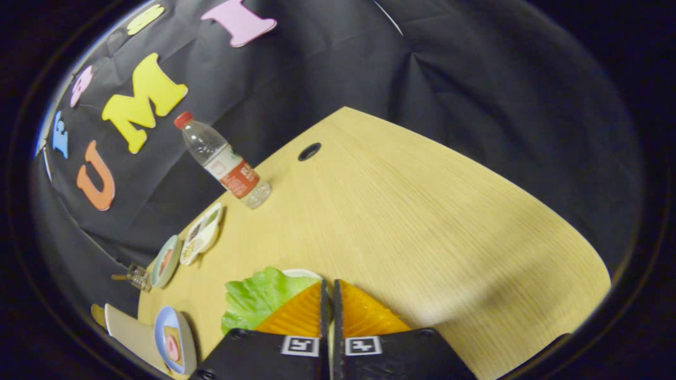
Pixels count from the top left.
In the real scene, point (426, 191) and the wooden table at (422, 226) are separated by 2 inches, point to point.
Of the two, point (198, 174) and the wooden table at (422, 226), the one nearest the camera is the wooden table at (422, 226).
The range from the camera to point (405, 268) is 6 inches.
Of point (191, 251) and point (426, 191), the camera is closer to point (426, 191).
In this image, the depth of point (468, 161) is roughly 7 inches.
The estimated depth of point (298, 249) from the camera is 9 inches.
